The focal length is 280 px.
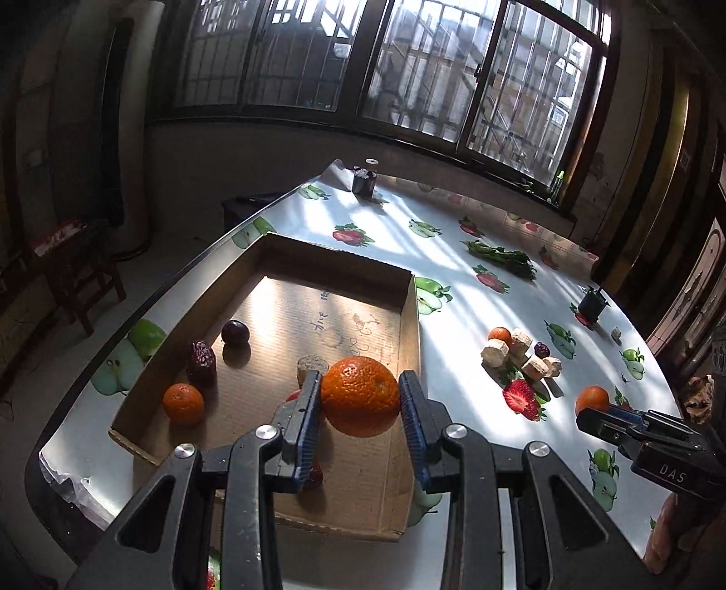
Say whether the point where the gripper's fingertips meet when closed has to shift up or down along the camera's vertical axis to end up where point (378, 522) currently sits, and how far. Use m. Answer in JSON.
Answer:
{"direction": "down", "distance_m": 0.120}

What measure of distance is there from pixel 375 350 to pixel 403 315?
0.066 meters

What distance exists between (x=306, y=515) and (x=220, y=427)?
0.303 ft

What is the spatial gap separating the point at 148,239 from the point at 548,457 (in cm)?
217.0

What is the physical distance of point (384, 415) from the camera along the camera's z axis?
4.11 inches

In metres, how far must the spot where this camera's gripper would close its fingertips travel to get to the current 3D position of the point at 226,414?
0.133

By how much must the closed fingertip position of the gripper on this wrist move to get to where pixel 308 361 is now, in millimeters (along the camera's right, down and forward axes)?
(-45, 12, 101)

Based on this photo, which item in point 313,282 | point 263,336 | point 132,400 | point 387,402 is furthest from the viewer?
point 313,282

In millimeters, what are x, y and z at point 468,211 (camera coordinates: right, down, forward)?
(298, -262, 704)

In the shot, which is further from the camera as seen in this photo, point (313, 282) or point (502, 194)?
point (502, 194)

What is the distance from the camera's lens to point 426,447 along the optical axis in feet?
0.242

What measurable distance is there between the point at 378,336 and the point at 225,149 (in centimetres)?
155.0

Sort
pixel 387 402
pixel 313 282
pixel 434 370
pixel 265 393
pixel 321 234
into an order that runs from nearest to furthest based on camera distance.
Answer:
pixel 387 402, pixel 265 393, pixel 434 370, pixel 313 282, pixel 321 234

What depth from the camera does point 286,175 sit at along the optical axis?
4.384ft

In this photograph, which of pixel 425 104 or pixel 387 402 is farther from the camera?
pixel 425 104

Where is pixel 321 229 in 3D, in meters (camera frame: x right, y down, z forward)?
(-0.071, -0.135, 0.480)

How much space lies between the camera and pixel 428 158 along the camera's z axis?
118.6 centimetres

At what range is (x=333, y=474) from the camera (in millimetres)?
178

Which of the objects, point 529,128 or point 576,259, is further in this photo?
point 529,128

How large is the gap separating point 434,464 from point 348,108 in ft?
5.146

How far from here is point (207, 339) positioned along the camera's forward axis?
24.0cm

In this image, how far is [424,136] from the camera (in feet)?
4.043

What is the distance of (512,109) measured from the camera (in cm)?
104.6

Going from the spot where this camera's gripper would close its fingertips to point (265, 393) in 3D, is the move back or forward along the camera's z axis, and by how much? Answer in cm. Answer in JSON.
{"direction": "forward", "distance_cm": 8.4}

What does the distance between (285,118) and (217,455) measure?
1.644m

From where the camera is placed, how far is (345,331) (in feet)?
0.962

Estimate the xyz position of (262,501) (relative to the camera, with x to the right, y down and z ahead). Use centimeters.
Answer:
(-2.3, 4.7, 5.1)
